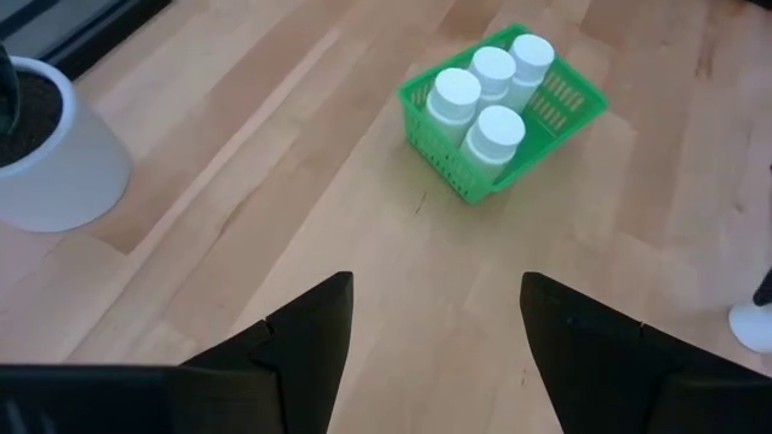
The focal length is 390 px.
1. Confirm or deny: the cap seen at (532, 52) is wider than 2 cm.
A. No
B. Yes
B
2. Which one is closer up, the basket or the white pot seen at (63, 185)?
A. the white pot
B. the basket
A
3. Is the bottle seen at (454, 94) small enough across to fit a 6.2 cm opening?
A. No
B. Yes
B
